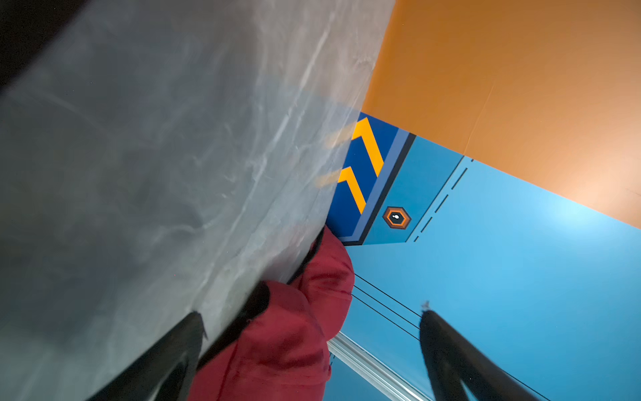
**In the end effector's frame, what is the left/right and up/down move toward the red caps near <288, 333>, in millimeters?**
left: 25 millimetres; down: 124 millimetres

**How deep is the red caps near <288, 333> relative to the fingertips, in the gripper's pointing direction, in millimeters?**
78 millimetres

